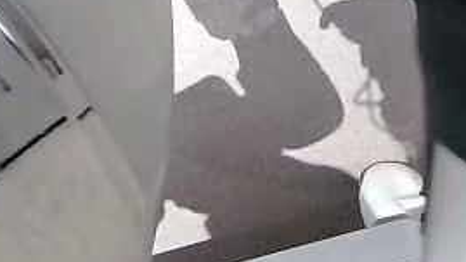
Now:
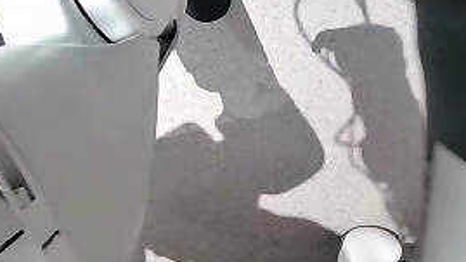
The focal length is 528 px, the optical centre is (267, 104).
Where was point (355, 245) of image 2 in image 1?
[376, 179]
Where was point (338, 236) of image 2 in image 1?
[358, 178]
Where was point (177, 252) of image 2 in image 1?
[200, 197]
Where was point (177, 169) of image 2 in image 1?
[194, 113]
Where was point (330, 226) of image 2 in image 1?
[350, 171]
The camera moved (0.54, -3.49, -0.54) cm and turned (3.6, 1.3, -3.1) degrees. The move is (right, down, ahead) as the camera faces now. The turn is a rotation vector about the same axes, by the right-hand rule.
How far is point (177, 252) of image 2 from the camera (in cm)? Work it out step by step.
In image 1: (200, 197)
Lens distortion: small
With the camera's turn undone = (200, 197) rotated by (-3.6, -1.3, 3.1) degrees = (181, 228)
Parallax in y = 228 - 252 = -24 px
Pixels from centre = 228 - 104 = 124 px
Depth = (focal length · move down - pixels from centre · move ahead) / parallax = (528 · (-3.49) - 124 · (-0.54)) / (-24) = (-1842.72 - (-66.96)) / (-24) = -1775.76 / (-24) = 74.0 cm
